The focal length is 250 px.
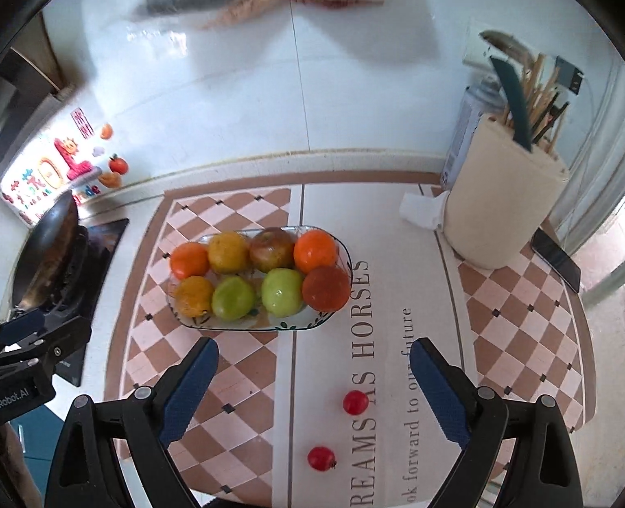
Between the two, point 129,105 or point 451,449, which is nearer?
point 451,449

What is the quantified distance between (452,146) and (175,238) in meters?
0.532

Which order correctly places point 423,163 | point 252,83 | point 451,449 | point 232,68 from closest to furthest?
point 451,449
point 232,68
point 252,83
point 423,163

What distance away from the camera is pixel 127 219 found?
47.5cm

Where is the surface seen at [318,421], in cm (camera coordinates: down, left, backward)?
(19.5, -0.7, -24.7)

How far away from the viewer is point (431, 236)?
1.228 feet

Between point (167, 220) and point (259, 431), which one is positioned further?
point (167, 220)

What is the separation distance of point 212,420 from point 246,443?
54 mm

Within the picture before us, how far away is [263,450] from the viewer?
22.9 cm

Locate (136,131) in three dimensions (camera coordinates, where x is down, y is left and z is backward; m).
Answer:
(-0.251, 0.347, -0.365)

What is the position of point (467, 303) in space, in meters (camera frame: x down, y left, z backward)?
(0.067, -0.223, -0.308)

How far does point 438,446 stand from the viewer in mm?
209

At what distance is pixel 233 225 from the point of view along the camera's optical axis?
0.423 metres

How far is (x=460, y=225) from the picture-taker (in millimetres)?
325

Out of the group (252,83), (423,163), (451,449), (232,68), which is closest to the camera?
(451,449)

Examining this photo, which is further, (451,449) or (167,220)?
(167,220)

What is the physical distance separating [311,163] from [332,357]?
1.130ft

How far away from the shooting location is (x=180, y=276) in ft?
1.043

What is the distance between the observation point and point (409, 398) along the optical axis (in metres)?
0.250

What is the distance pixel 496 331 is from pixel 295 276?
29.7cm

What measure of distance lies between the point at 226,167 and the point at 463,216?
1.406 ft

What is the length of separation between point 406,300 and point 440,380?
0.848 ft

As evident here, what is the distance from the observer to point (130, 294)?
365 mm
